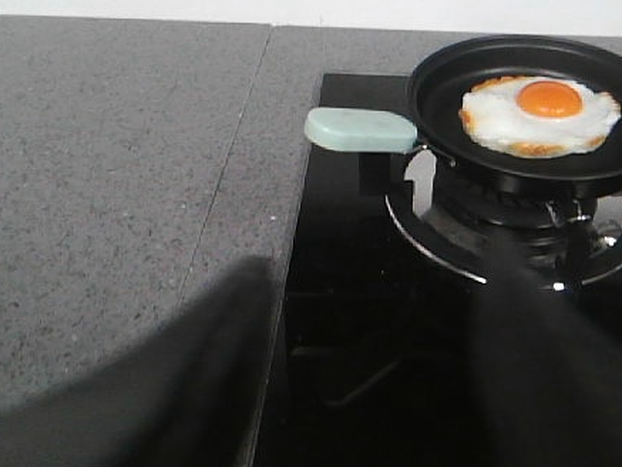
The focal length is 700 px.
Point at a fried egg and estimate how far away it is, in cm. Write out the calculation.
Pixel: (524, 116)
Edges: (460, 116), (619, 116)
Apparent size = 619 - 460 = 159 px
Real size ~ 10.2 cm
Depth = focal length * real size / apparent size = 700 * 10.2 / 159 = 44.9 cm
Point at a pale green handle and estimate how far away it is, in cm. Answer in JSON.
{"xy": [353, 130], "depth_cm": 35.1}
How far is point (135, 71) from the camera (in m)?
0.622
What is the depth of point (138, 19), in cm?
71.0
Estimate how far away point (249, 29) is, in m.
0.701
